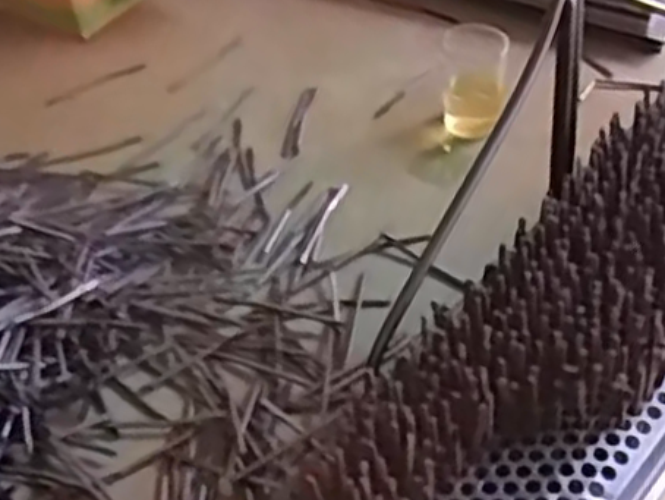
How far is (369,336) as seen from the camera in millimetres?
687

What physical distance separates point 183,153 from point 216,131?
0.040 metres

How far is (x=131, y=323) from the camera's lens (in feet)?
2.172

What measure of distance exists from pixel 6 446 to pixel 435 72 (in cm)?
47.3

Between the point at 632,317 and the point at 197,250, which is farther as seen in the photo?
the point at 197,250

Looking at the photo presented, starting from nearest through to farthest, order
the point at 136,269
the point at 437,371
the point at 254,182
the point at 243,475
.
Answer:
the point at 437,371
the point at 243,475
the point at 136,269
the point at 254,182

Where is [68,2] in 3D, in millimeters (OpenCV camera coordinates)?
(-245, -230, 958)

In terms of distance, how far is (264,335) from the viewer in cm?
67.3

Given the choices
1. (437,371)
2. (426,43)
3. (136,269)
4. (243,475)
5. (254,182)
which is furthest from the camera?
(426,43)

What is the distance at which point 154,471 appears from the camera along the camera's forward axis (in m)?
0.595

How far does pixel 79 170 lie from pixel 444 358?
0.433m

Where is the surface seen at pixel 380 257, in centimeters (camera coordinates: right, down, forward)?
(3.5, 0.5, 72.3)

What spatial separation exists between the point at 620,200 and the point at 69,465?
0.372 meters

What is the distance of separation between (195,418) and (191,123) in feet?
1.073

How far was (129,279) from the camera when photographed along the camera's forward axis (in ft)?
2.320

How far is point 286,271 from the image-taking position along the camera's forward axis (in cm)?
72.4

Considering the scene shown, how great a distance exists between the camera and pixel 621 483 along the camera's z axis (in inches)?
18.43

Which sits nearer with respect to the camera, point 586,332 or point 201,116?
point 586,332

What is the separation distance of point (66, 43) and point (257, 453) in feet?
1.772

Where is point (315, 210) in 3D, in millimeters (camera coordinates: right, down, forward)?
(-13, -31, 773)

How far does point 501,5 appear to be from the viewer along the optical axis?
954mm

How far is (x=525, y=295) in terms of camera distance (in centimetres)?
52.2

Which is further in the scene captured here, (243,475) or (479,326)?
(243,475)
